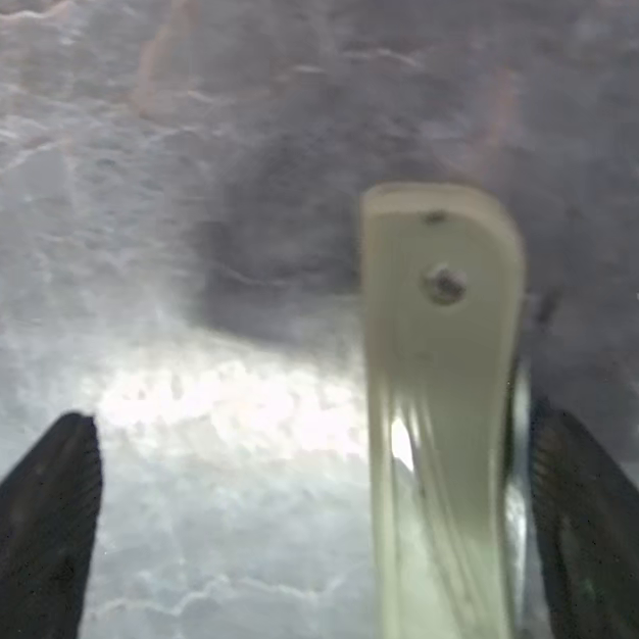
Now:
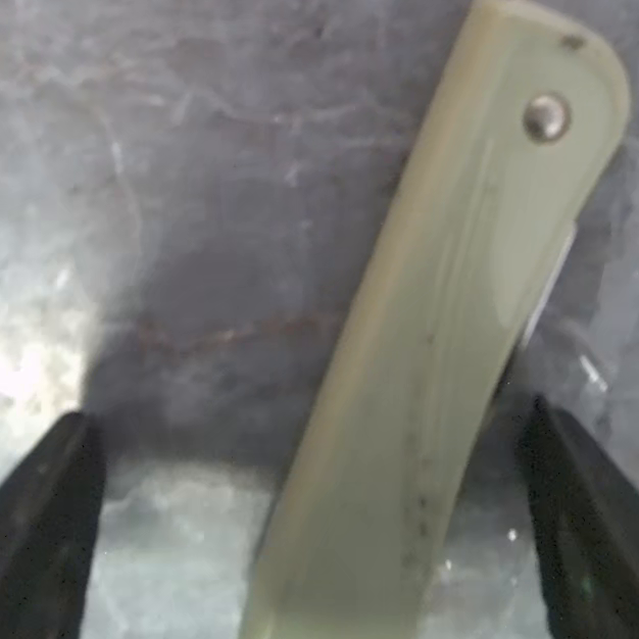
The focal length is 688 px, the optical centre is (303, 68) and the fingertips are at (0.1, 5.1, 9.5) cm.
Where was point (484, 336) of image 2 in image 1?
[464, 489]
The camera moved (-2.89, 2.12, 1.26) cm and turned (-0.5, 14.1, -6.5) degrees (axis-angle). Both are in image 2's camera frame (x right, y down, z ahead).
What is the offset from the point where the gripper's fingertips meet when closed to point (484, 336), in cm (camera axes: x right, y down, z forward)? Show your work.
In image 1: (464, 489)
Lens distortion: small
With the camera's turn undone = (464, 489) rotated by (0.5, -14.1, 6.5) degrees = (245, 479)
Shift in x = 245 - 484 = -239 px
Pixels from centre = 245 - 303 = -58 px
Depth = (focal length * move right - pixels from centre * move ahead) / shift = (688 * (-2.89) - (-58) * 1.26) / (-239) = (-1988.32 - (-73.08)) / (-239) = -1915.24 / (-239) = 8.0 cm
Right of the camera: about 2.1 cm
Down from the camera: about 2.9 cm
Offset = (right, down, depth) - fingertips = (2.1, 2.9, 8.0) - (0.1, 5.1, 9.5) = (2.0, -2.2, -1.5) cm
If I closed now, would that point be between the fingertips? no
